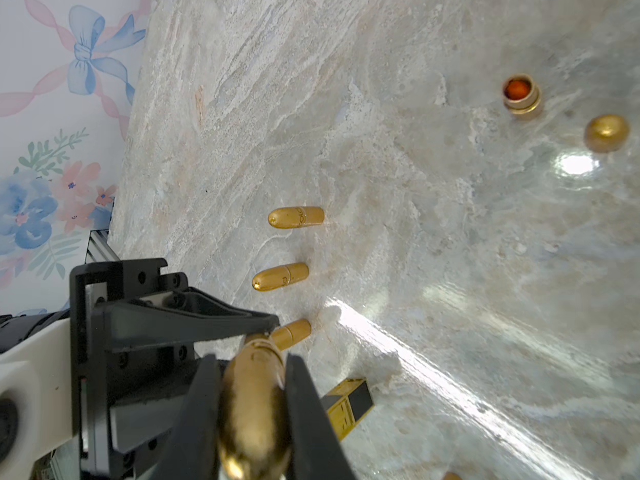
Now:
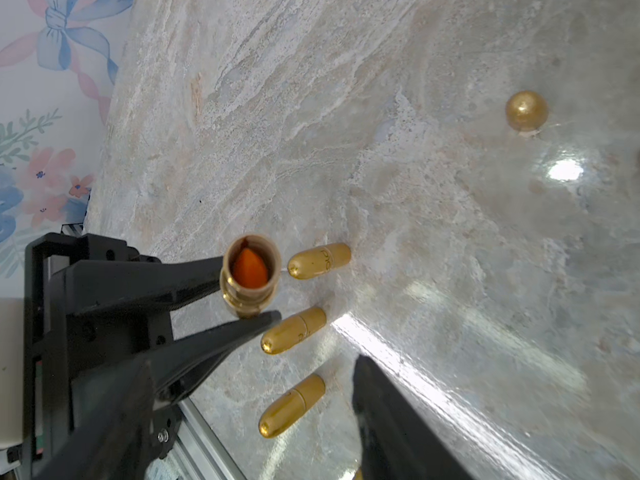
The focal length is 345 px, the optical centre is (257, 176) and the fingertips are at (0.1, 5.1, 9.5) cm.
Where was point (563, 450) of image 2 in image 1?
[481, 339]
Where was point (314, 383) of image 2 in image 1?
[301, 324]
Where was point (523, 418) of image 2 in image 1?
[453, 319]
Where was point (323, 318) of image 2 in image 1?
[306, 270]
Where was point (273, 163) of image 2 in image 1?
[262, 150]
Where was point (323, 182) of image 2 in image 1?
[300, 160]
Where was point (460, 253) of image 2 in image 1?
[402, 199]
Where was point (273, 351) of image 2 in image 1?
[261, 288]
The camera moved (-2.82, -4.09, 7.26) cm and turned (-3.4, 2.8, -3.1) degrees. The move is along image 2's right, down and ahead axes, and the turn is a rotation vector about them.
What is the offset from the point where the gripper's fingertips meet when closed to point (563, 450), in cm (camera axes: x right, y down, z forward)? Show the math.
In image 1: (481, 339)
Lens distortion: small
Without the rotation = (481, 339) rotated by (3.4, -2.8, 3.1) degrees = (444, 321)
Parallax in y = 321 − 450 = -129 px
Pixels from centre = 321 − 176 = 145 px
Depth = (focal length × move down − pixels from centre × move ahead) / parallax = (345 × (-4.09) − 145 × 7.26) / (-129) = (-1411.05 − 1052.7) / (-129) = -2463.75 / (-129) = 19.1 cm
Right of the camera ≈ 17.0 cm
Down from the camera ≈ 14.2 cm
From the fingertips = (right, down, depth) − fingertips = (17.0, 14.2, 19.1) − (0.1, 5.1, 9.5) = (16.9, 9.1, 9.6) cm
Is that point where the fingertips would close? no
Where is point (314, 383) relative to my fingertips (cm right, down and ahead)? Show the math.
In image 1: (301, 324)
Lens distortion: small
Without the rotation = (301, 324) rotated by (3.4, -2.8, 3.1) degrees = (276, 301)
Parallax in y = 301 − 383 = -82 px
Pixels from centre = 301 − 176 = 125 px
Depth = (focal length × move down − pixels from centre × move ahead) / parallax = (345 × (-4.09) − 125 × 7.26) / (-82) = (-1411.05 − 907.5) / (-82) = -2318.55 / (-82) = 28.3 cm
Right of the camera ≈ 4.7 cm
Down from the camera ≈ 15.9 cm
From the fingertips = (right, down, depth) − fingertips = (4.7, 15.9, 28.3) − (0.1, 5.1, 9.5) = (4.6, 10.8, 18.8) cm
Is that point where the fingertips would close? no
